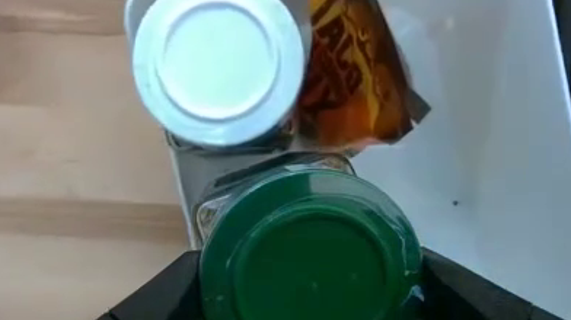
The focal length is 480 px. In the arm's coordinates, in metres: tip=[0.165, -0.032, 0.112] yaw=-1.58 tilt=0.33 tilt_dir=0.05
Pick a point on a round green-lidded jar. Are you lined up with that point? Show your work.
Round green-lidded jar: at (310, 282)
Spot straight below the gripper: (317, 276)
Offset right in the image ~ -0.003 m
Offset up in the image ~ 0.002 m
Image right, in the arm's axes = (cos(yaw), sin(yaw)) = (cos(-1.58), sin(-1.58)) = (-0.009, -1.000)
Image up, in the arm's axes = (-sin(yaw), cos(yaw)) = (1.000, -0.009)
Move = offset right * image right + offset up * image up = -0.003 * (-0.009, -1.000) + 0.002 * (1.000, -0.009) = (0.002, 0.003) m
New position = tip + move = (0.165, -0.032) + (0.002, 0.003) = (0.167, -0.029) m
Length of the move = sqrt(0.002**2 + 0.003**2) = 0.004 m
Lined up (within 0.02 m)? 0.004 < 0.02, so yes
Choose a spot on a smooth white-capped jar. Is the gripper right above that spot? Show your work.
Smooth white-capped jar: at (219, 56)
Spot straight below the gripper: (317, 276)
Offset right in the image ~ -0.024 m
Offset up in the image ~ 0.054 m
Image right, in the arm's axes = (cos(yaw), sin(yaw)) = (cos(-1.58), sin(-1.58)) = (-0.009, -1.000)
Image up, in the arm's axes = (-sin(yaw), cos(yaw)) = (1.000, -0.009)
Move = offset right * image right + offset up * image up = -0.024 * (-0.009, -1.000) + 0.054 * (1.000, -0.009) = (0.054, 0.024) m
New position = tip + move = (0.165, -0.032) + (0.054, 0.024) = (0.219, -0.008) m
Length of the move = sqrt(0.054**2 + 0.024**2) = 0.059 m
Lined up (within 0.02 m)? 0.059 >= 0.02, so no
